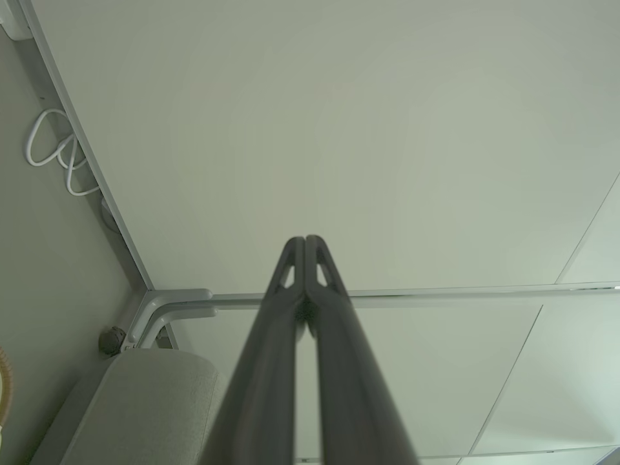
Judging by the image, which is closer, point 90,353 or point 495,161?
point 495,161

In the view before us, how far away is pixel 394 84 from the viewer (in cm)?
59.6

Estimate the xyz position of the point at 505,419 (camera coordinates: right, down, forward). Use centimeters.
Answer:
(84.5, 80.9, 134.1)

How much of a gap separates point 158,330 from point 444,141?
0.942m

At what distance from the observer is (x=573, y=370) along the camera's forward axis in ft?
3.665

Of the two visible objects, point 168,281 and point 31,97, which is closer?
point 31,97

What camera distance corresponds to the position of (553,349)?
1040 millimetres

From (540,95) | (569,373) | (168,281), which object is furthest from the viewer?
(569,373)

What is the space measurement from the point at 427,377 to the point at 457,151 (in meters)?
0.868

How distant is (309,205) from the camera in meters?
0.759

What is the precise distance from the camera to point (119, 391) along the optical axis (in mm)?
610

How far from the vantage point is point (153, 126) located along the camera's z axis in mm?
641

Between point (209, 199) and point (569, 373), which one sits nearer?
point (209, 199)

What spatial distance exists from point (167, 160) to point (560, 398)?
166.0 centimetres

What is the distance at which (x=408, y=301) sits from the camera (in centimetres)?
93.9

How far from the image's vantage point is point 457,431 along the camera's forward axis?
1.417 m

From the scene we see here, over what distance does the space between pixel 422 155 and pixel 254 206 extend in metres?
0.400

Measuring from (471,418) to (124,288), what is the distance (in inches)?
56.70

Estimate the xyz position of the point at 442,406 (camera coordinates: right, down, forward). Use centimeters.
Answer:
(54.0, 71.0, 128.3)

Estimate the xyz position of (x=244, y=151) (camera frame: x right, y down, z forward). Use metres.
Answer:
(-0.139, -0.175, 0.676)

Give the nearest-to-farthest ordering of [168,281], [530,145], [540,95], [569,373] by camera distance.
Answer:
[540,95] → [530,145] → [168,281] → [569,373]

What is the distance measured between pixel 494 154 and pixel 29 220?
0.968 metres

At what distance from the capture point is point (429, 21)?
0.533m
